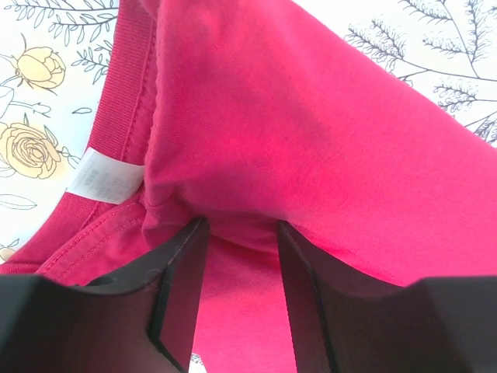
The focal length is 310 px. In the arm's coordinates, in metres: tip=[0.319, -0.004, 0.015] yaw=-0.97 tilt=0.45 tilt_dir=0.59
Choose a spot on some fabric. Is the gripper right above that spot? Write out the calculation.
Fabric: pixel (258, 120)
Spot straight below the gripper: (239, 226)
Offset right in the picture ≈ 0.008 m
Offset up in the picture ≈ 0.051 m
Picture right, in the arm's axes = (cos(yaw), sin(yaw)) = (cos(-0.97), sin(-0.97)) = (0.565, -0.825)
Picture up, in the arm's axes = (-sin(yaw), cos(yaw)) = (0.825, 0.565)
Move = offset right · picture right + offset up · picture up = 0.008 · (0.565, -0.825) + 0.051 · (0.825, 0.565) = (0.047, 0.022) m
Goal = tip + move = (0.319, -0.004) + (0.047, 0.022) = (0.366, 0.018) m
Distance to move = √(0.047² + 0.022²) = 0.052 m
Lined up (within 0.02 m)? 0.052 ≥ 0.02, so no
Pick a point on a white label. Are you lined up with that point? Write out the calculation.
White label: pixel (104, 179)
Spot straight below the gripper: (239, 226)
Offset right in the picture ≈ -0.062 m
Offset up in the picture ≈ 0.024 m
Picture right, in the arm's axes = (cos(yaw), sin(yaw)) = (cos(-0.97), sin(-0.97)) = (0.565, -0.825)
Picture up, in the arm's axes = (-sin(yaw), cos(yaw)) = (0.825, 0.565)
Move = offset right · picture right + offset up · picture up = -0.062 · (0.565, -0.825) + 0.024 · (0.825, 0.565) = (-0.015, 0.065) m
Goal = tip + move = (0.319, -0.004) + (-0.015, 0.065) = (0.304, 0.061) m
Distance to move = √((-0.015)² + 0.065²) = 0.067 m
Lined up (within 0.02 m)? 0.067 ≥ 0.02, so no
